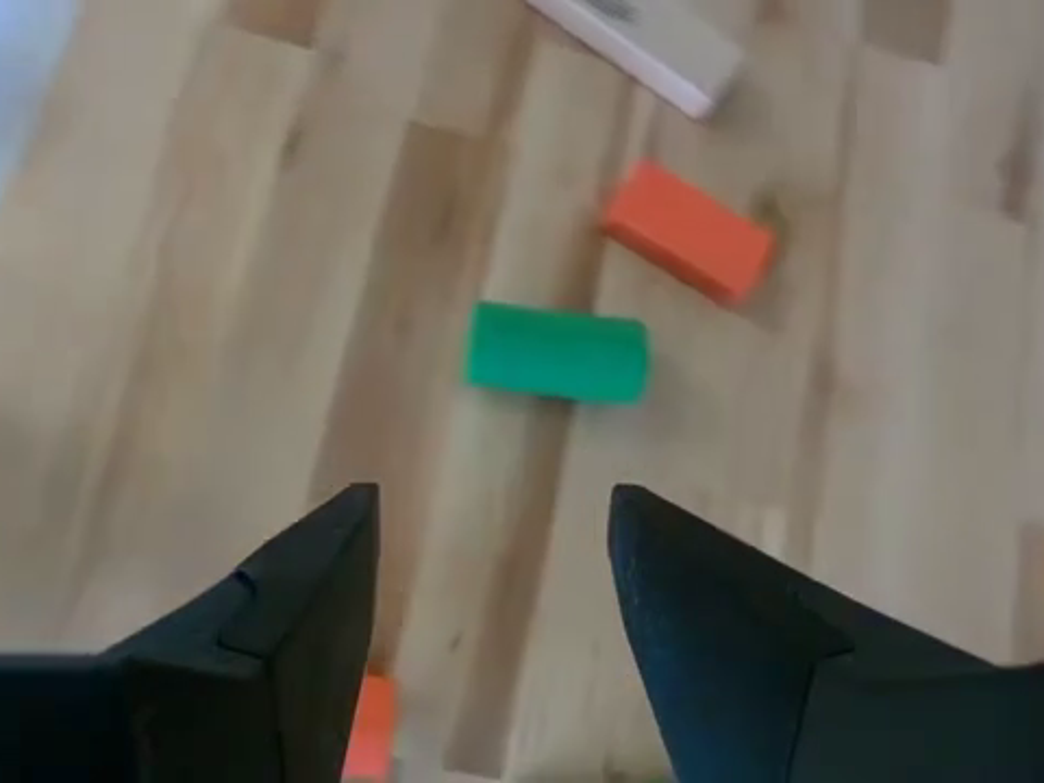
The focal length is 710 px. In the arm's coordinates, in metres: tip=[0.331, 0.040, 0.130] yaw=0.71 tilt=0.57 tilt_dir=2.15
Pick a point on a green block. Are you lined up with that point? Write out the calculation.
Green block: at (560, 353)
Spot straight below the gripper: (439, 536)
Gap right in the picture ≈ 0.039 m
Gap up in the picture ≈ 0.061 m
Picture right, in the arm's axes = (cos(yaw), sin(yaw)) = (cos(0.71), sin(0.71)) = (0.758, 0.652)
Picture up, in the arm's axes = (-sin(yaw), cos(yaw)) = (-0.652, 0.758)
Move = gap right × picture right + gap up × picture up = 0.039 × (0.758, 0.652) + 0.061 × (-0.652, 0.758) = (-0.010, 0.072) m
Target = tip + move = (0.331, 0.040) + (-0.010, 0.072) = (0.321, 0.112) m
Length of the move = √((-0.010)² + 0.072²) = 0.073 m
Lined up (within 0.02 m)? 0.073 ≥ 0.02, so no
